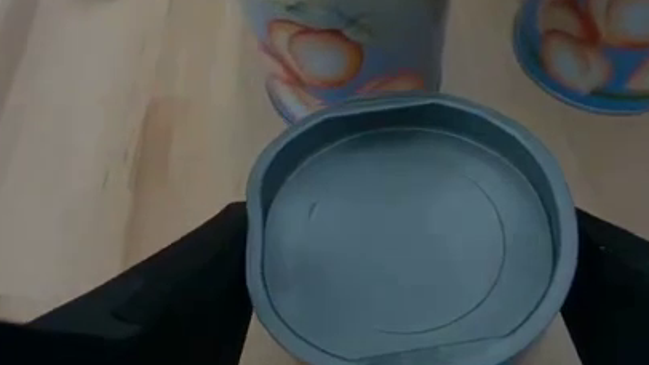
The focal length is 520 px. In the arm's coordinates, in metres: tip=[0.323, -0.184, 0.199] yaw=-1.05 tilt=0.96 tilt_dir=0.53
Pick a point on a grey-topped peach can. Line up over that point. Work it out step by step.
Grey-topped peach can: at (408, 252)
Where the gripper would land: (411, 233)
Gap right in the image ≈ -0.001 m
Gap up in the image ≈ -0.008 m
Image right, in the arm's axes = (cos(yaw), sin(yaw)) = (cos(-1.05), sin(-1.05)) = (0.498, -0.867)
Image up, in the arm's axes = (-sin(yaw), cos(yaw)) = (0.867, 0.498)
Move = gap right × image right + gap up × image up = -0.001 × (0.498, -0.867) + (-0.008) × (0.867, 0.498) = (-0.007, -0.003) m
Goal = tip + move = (0.323, -0.184) + (-0.007, -0.003) = (0.316, -0.187) m
Distance to move = √((-0.007)² + (-0.003)²) = 0.008 m
Lined up before the move (within 0.02 m)? 0.008 < 0.02, so yes
